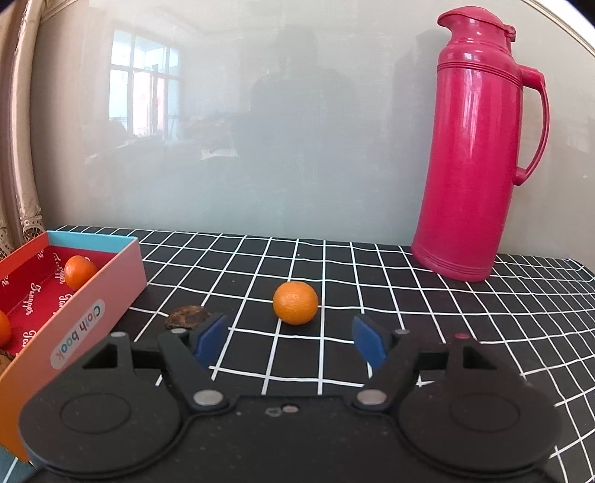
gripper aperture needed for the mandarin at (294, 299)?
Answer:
approximately 3.9 cm
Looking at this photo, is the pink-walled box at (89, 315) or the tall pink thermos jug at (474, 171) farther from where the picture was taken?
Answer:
the tall pink thermos jug
